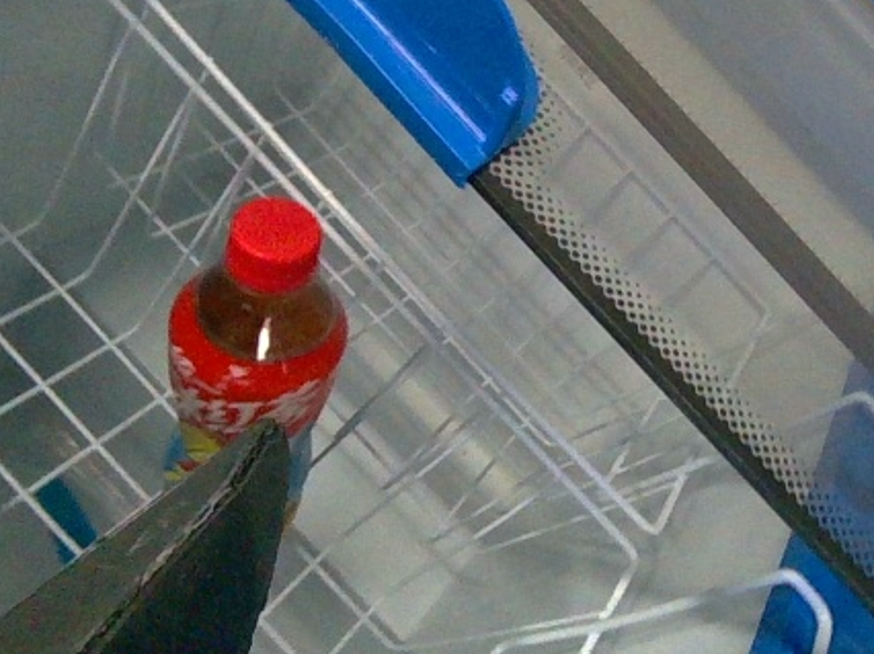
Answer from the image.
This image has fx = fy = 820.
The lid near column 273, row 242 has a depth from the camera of 10 inches.
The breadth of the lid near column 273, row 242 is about 1 inch.
